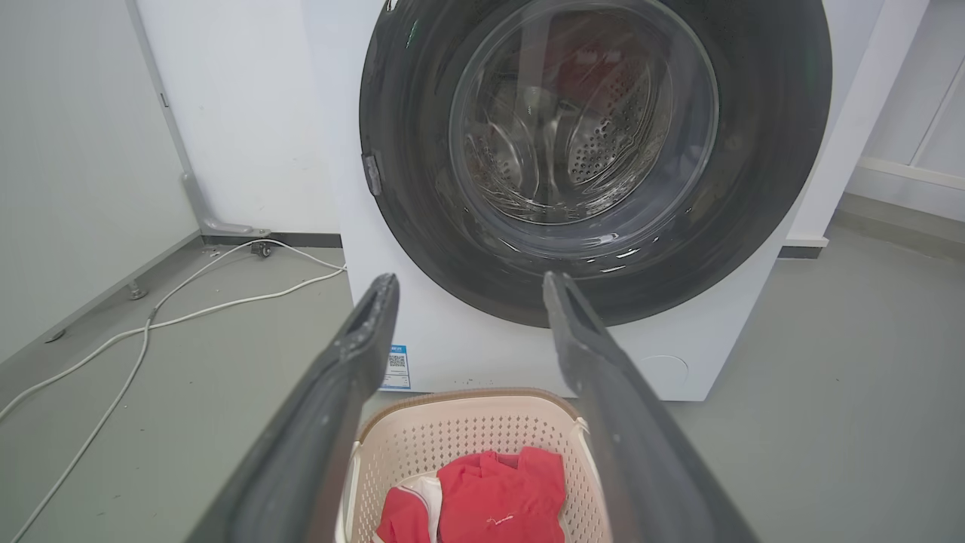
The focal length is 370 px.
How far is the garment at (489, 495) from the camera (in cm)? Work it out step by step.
Actual span ~ 17.0 cm
Endpoints: (442, 495), (565, 495)
Apparent span = 565 - 442 = 123 px
Distance from the camera = focal length * actual span / apparent span = 370 * 17.0 / 123 = 51.1 cm
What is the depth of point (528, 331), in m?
0.595
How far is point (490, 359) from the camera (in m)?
0.635
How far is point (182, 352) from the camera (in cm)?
82.9
